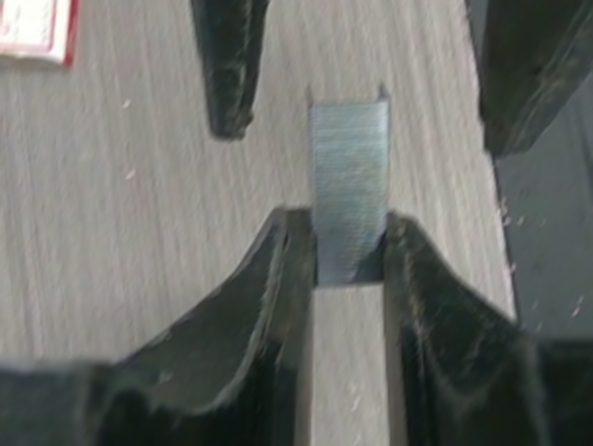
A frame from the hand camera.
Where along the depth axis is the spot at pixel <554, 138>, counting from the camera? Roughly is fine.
0.37 m
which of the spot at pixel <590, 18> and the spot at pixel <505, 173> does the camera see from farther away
the spot at pixel <505, 173>
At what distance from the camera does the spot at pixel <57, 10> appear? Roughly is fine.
0.37 m
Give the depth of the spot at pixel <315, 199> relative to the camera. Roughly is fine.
0.13 m
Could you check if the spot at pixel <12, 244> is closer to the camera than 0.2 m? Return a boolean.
false
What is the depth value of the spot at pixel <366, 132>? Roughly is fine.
0.12 m
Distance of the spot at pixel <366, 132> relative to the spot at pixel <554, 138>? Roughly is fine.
0.28 m
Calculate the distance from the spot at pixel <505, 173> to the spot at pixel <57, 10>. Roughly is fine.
0.23 m
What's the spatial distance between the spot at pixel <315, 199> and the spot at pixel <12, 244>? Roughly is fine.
0.28 m
